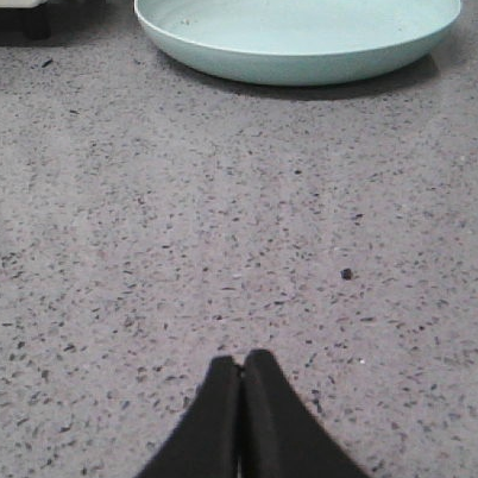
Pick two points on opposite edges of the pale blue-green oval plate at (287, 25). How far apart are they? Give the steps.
Actual size ≈ 16.9 cm
Edges: (142, 25), (451, 25)
Size in pixels = 451 − 142 = 309 px
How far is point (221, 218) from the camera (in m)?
0.227
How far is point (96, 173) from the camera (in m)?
0.255
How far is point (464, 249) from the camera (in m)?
0.210
